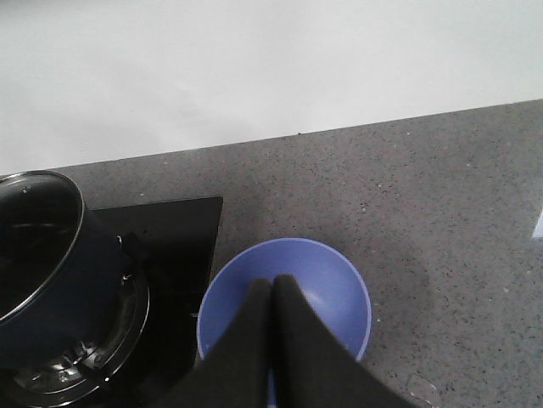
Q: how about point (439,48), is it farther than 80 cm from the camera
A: no
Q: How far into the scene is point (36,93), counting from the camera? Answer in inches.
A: About 22.1 in.
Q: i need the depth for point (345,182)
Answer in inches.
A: 20.4 in.
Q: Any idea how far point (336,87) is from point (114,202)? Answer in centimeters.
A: Somewhere around 34.6 cm.
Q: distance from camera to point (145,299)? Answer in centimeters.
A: Point (145,299) sits about 46.5 cm away.
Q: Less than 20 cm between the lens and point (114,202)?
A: no
